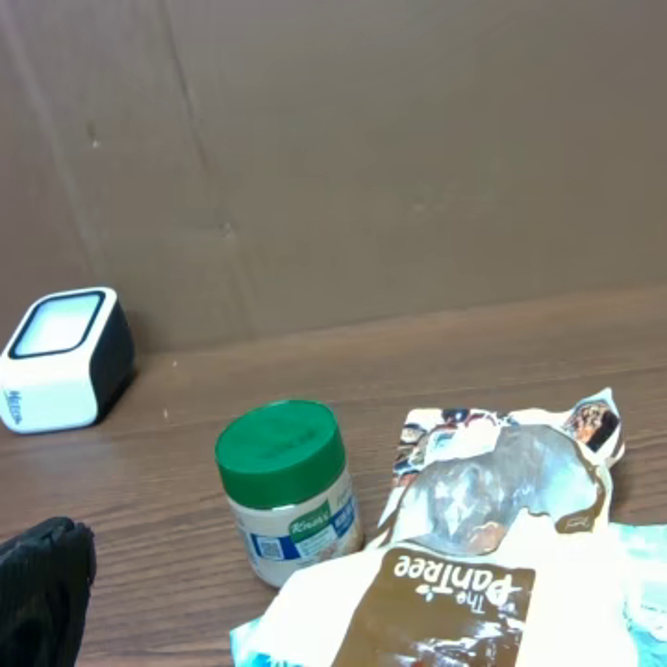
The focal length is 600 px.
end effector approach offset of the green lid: 17 centimeters
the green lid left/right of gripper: Left
